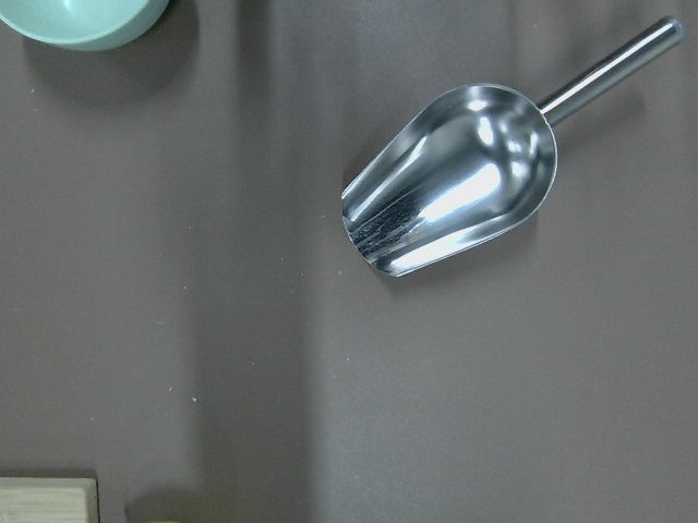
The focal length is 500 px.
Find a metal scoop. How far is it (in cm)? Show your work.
Location: (469, 169)
Opposite edges: (468, 86), (554, 173)
Span in pixels = √((554 - 468)² + (173 - 86)²) = 122 px
Physical span ≈ 7.9 cm
Distance from the camera = focal length · physical span / span in pixels = 500 · 7.9 / 122 = 32.4 cm
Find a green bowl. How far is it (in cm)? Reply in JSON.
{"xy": [71, 24], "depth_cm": 36.3}
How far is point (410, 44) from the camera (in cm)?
36.7
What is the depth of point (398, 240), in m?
0.352
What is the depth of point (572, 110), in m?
0.326
